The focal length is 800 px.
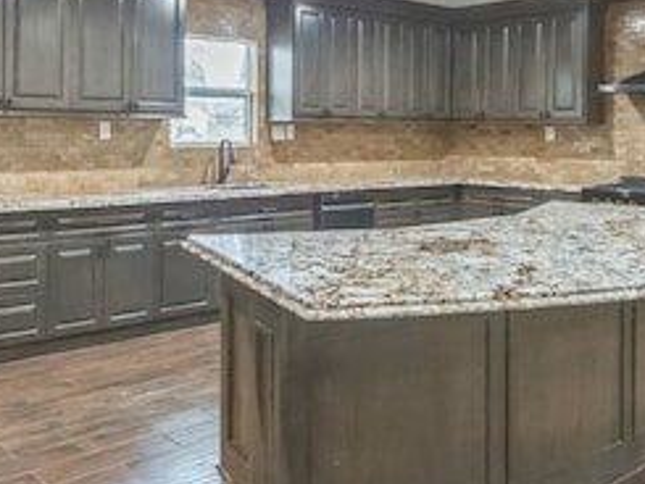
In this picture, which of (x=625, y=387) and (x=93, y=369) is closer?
(x=625, y=387)

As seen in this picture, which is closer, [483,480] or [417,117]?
[483,480]

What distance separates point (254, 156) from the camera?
6400 mm

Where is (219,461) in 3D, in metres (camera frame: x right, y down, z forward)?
(-0.42, 0.84, 3.22)

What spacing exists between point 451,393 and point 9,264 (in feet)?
9.13

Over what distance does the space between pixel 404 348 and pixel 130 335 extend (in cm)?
292

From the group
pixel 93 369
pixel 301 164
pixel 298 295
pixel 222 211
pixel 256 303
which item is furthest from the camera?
pixel 301 164

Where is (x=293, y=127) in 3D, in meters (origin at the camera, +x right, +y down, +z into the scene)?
(-0.26, -0.97, 6.64)

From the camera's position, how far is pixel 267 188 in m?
5.94

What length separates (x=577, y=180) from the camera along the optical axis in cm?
717

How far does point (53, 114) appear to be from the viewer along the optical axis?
15.7 feet

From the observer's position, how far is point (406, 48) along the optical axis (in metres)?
7.05

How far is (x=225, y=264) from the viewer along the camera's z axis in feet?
8.36

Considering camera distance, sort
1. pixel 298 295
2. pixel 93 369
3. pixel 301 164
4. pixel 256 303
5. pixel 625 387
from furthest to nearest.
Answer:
pixel 301 164
pixel 93 369
pixel 625 387
pixel 256 303
pixel 298 295

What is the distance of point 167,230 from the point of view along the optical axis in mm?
5079

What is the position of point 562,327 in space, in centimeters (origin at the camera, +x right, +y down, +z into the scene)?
(79, 27, 286)

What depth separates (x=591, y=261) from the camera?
267 cm

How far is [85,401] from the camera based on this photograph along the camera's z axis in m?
3.88

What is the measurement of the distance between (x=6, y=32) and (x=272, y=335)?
309 cm

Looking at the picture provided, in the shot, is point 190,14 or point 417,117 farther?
point 417,117

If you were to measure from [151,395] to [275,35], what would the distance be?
3.33 metres

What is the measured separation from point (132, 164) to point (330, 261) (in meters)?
3.39

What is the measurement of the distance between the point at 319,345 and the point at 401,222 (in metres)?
4.53
